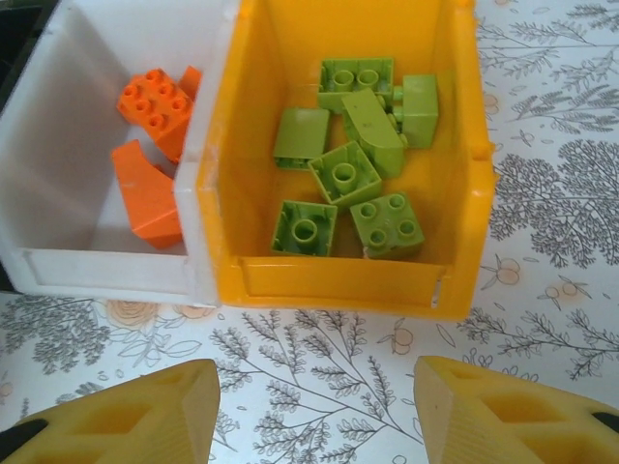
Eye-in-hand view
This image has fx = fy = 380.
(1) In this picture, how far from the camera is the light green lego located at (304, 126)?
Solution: 238 millimeters.
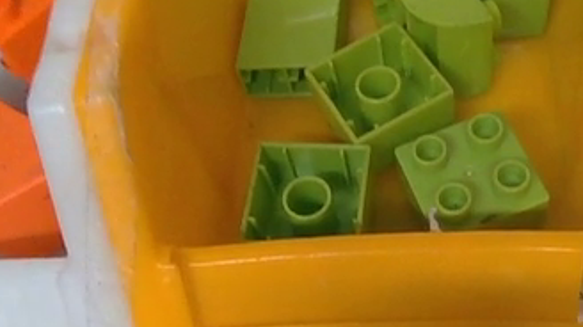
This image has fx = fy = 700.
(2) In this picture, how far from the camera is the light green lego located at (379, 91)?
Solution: 203 millimeters.
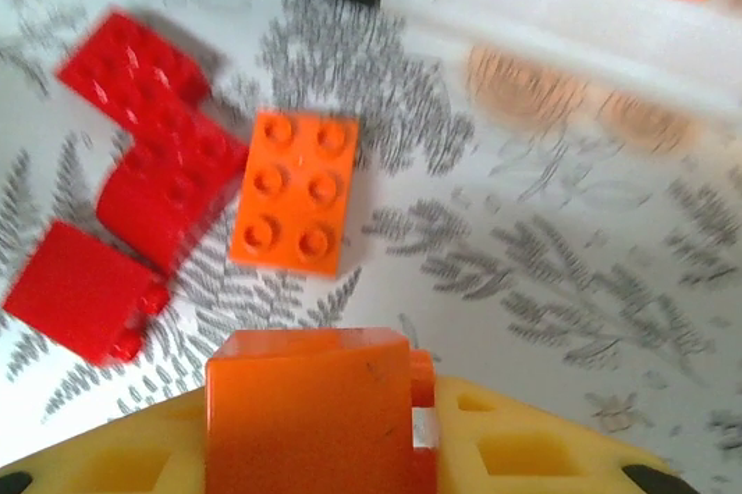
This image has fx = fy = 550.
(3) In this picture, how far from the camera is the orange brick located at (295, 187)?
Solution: 161 millimeters.
